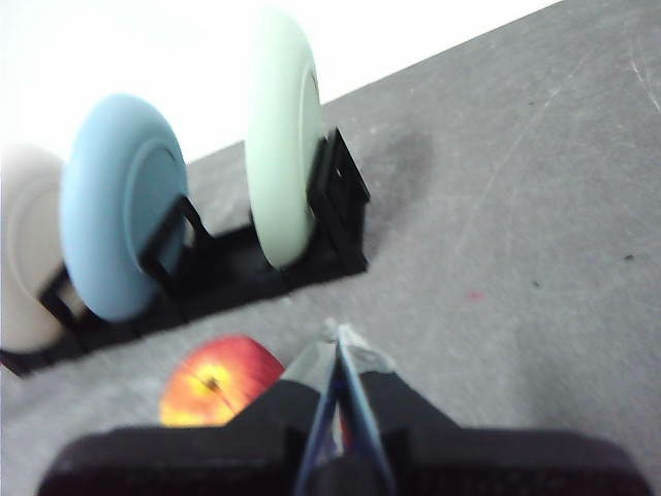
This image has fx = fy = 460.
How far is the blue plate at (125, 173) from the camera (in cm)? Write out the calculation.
Actual size ≈ 17.9 cm
Edge pixels: (88, 306), (148, 104)
Size in the image = √((148 − 88)² + (306 − 104)²) = 211 px
Distance = focal length × actual size ÷ size in the image = 460 × 17.9 ÷ 211 = 39.0 cm
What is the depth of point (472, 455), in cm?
5.5
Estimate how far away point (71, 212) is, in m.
0.324
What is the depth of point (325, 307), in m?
0.360
